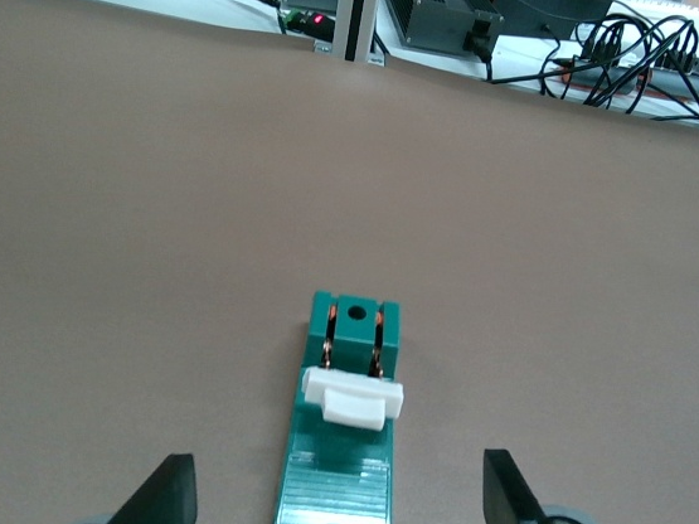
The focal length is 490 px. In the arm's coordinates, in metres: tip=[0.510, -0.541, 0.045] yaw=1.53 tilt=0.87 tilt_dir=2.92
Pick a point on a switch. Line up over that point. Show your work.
Switch: at (339, 445)
Where the gripper would land: (334, 484)
Offset right in the picture ≈ 0.001 m
Offset up in the picture ≈ 0.015 m
Picture right, in the arm's axes = (cos(yaw), sin(yaw)) = (cos(1.53), sin(1.53)) = (0.041, 0.999)
Picture up, in the arm's axes = (-sin(yaw), cos(yaw)) = (-0.999, 0.041)
Move = offset right × picture right + offset up × picture up = 0.001 × (0.041, 0.999) + 0.015 × (-0.999, 0.041) = (-0.015, 0.002) m
Target = tip + move = (0.510, -0.541) + (-0.015, 0.002) = (0.495, -0.539) m
Length of the move = √((-0.015)² + 0.002²) = 0.015 m
Lined up to begin with (within 0.02 m)? 0.015 < 0.02, so yes
